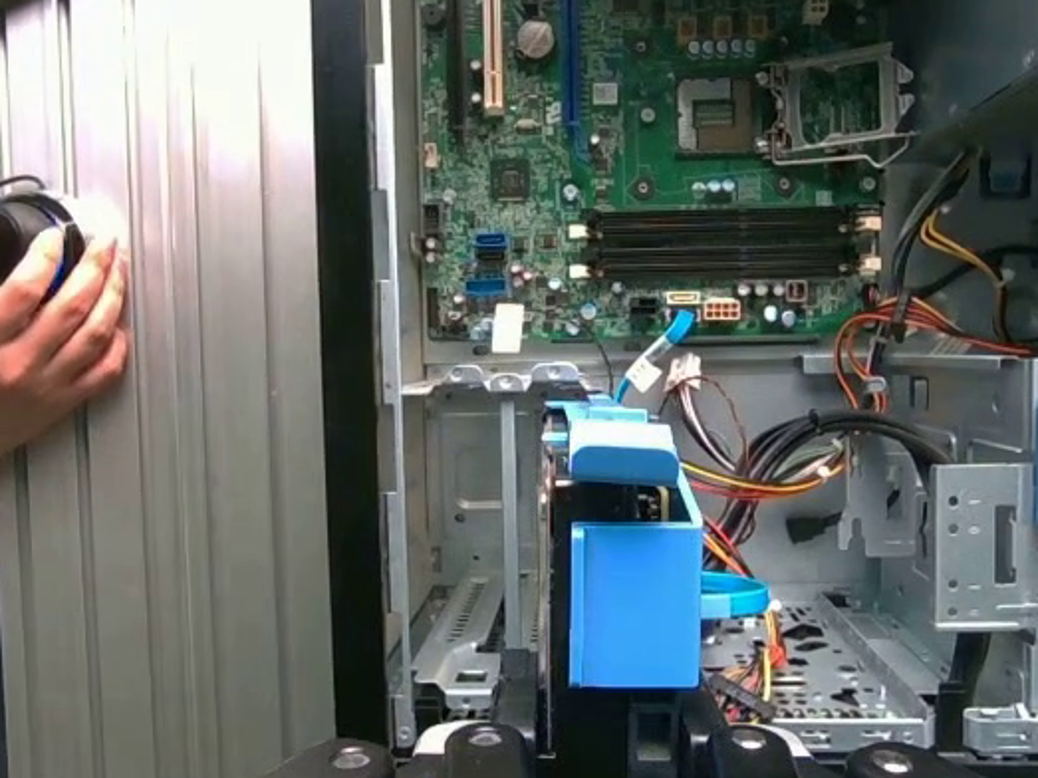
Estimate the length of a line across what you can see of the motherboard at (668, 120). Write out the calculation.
Real size ≈ 24.5 cm
Opposite edges: (423, 120), (902, 120)
Apparent size = 902 - 423 = 479 px
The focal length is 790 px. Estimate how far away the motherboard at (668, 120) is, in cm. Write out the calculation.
Depth = focal length * real size / apparent size = 790 * 24.5 / 479 = 40.4 cm
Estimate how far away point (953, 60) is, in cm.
34.2
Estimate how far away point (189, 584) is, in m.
0.460
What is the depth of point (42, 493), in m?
0.461
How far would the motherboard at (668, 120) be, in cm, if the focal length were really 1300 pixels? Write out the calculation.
Depth = focal length * real size / apparent size = 1300 * 24.5 / 479 = 66.5 cm
